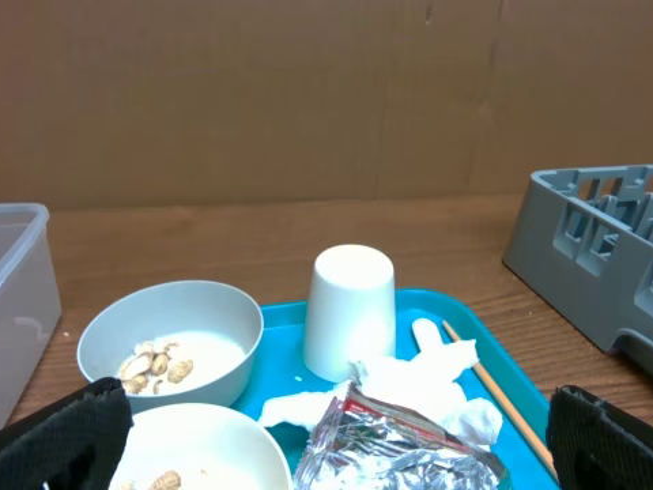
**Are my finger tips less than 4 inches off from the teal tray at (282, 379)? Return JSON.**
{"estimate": false}

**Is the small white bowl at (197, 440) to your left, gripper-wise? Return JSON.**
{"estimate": true}

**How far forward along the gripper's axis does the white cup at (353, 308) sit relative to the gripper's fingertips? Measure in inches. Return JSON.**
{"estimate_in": 7.2}

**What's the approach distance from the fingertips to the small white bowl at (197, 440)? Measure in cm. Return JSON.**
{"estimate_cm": 10.4}

